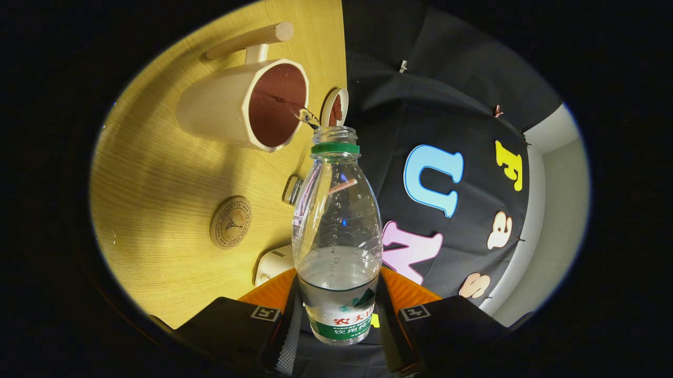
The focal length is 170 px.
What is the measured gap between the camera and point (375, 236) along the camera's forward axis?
10.1 centimetres

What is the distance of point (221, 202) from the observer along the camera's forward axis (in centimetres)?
20.2

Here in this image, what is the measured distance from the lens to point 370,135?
2.355ft

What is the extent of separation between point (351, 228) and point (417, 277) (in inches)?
28.35

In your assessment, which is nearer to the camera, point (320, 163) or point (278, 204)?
point (320, 163)

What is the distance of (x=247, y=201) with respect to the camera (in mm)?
260

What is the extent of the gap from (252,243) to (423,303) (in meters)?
0.32

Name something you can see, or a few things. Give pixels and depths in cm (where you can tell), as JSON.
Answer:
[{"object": "bottle", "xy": [337, 231], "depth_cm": 9.4}, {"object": "cup", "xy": [247, 105], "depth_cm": 6.5}, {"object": "table", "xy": [157, 173]}]

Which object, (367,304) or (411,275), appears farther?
(411,275)

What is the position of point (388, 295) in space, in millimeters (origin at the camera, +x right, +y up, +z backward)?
(30, -73, -89)

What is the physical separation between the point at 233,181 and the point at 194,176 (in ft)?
0.24

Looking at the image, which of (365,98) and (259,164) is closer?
(259,164)

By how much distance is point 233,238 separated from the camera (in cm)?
23.5

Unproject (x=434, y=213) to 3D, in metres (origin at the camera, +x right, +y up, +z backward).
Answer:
(0.389, -0.085, -0.641)

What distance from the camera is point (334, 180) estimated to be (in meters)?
0.10

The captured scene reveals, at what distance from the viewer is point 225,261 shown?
22.5cm

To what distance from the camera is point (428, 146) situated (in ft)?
2.24

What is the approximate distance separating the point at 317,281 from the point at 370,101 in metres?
0.92
